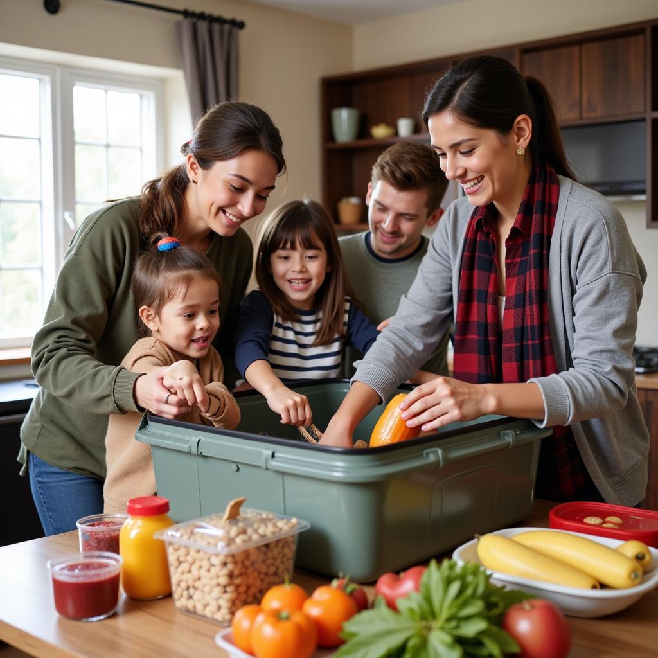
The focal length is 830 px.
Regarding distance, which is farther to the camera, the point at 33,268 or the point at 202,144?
the point at 33,268

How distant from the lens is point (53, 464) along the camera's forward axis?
1.68 meters

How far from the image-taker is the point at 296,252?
201cm

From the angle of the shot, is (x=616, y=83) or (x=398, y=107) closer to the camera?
(x=616, y=83)

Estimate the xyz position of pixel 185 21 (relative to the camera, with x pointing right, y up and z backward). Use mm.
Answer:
(-666, 1425, -3832)

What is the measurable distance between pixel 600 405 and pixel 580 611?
409 millimetres

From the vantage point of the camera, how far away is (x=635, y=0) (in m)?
3.64

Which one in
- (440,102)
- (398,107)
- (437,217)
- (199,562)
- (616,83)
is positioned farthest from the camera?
(398,107)

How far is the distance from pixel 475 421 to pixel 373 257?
0.77m

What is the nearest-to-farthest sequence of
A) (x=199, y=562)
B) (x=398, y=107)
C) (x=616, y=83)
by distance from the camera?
(x=199, y=562) < (x=616, y=83) < (x=398, y=107)

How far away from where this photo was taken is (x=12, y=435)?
2.85 metres

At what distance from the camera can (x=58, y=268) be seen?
383cm

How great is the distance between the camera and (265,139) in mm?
1647

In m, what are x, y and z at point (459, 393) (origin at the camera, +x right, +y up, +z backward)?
(0.20, -0.10, -1.27)

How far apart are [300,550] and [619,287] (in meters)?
0.70

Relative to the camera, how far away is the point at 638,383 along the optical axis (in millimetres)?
3277

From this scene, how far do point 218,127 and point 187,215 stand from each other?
8.2 inches

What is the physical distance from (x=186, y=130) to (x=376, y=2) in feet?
3.88

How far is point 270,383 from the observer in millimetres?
1647

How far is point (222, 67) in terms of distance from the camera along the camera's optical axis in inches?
156

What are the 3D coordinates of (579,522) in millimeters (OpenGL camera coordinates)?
(390, -301, -1285)

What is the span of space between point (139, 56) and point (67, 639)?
3267mm

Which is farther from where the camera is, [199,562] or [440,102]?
[440,102]
